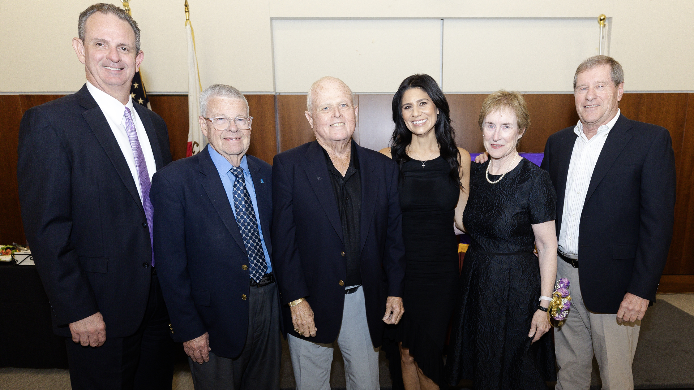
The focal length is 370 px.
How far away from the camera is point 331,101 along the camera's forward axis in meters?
1.82

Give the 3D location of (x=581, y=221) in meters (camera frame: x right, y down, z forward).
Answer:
(1.30, 0.15, 2.04)

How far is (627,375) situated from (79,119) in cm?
315

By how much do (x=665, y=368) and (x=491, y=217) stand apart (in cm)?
243

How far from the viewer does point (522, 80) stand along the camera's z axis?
15.3 ft

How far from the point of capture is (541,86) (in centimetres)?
468

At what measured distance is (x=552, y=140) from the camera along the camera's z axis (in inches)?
94.9

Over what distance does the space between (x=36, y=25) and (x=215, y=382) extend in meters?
4.94

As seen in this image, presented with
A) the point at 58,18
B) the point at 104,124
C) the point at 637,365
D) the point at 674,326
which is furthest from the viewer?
the point at 58,18

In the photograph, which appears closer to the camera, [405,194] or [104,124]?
[104,124]

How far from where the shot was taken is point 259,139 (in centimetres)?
468

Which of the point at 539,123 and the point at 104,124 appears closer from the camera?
the point at 104,124

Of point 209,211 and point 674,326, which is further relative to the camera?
point 674,326

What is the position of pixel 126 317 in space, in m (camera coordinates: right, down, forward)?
(-1.03, 0.57, 1.72)

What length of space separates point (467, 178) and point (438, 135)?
332 mm

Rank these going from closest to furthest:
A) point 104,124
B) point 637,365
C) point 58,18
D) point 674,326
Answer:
point 104,124, point 637,365, point 674,326, point 58,18

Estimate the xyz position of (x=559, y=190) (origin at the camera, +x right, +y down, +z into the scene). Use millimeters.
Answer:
(1269, -29, 2193)

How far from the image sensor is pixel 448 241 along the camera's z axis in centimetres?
219

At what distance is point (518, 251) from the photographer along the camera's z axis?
192 centimetres

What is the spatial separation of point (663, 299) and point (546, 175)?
4062 millimetres

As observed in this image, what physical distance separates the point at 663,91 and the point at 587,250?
13.0 feet

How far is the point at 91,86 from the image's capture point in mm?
1761

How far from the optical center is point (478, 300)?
197cm
